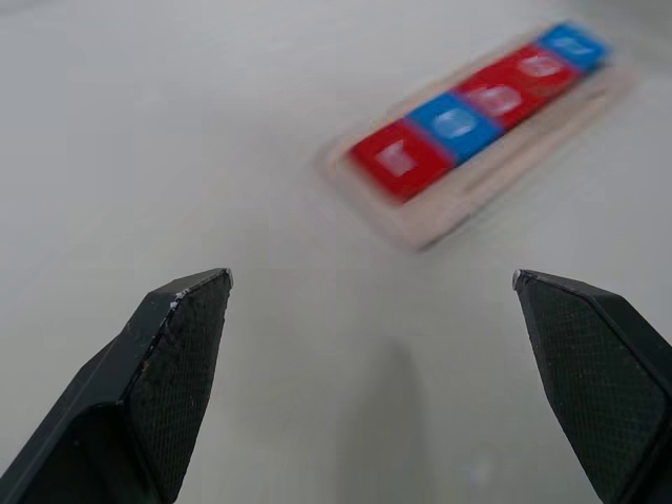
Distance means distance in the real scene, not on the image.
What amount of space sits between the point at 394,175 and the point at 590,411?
111 mm

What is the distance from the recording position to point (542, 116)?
187 millimetres

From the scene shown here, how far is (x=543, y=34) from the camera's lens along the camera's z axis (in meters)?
0.216

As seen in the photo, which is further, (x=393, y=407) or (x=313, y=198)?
(x=313, y=198)

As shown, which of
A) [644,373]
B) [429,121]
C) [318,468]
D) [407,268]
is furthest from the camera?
[429,121]

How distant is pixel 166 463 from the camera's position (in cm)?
6.6

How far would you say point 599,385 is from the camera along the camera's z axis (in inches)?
2.73

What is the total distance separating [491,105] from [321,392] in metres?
0.148

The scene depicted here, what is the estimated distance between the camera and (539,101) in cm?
19.1

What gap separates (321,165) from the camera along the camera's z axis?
0.164 meters

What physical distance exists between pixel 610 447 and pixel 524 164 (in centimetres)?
13.1

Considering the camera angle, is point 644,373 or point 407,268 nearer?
point 644,373

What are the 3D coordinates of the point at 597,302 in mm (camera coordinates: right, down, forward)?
(46, 8, 72)

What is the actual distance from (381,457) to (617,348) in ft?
0.230

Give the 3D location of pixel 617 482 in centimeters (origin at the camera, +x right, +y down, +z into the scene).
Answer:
(4.4, 3.5, 6.4)

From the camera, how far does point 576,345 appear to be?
7.6 centimetres

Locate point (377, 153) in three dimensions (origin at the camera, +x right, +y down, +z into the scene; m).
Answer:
(0.017, -0.041, 0.168)

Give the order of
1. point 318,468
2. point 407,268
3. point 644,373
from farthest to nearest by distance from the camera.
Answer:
point 407,268 > point 318,468 > point 644,373

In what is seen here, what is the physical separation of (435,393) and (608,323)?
0.211 feet

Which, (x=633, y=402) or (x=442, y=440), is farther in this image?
(x=442, y=440)

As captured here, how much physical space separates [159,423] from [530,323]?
3.12 inches

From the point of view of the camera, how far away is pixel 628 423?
62mm

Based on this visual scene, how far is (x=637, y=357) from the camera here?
0.198 feet
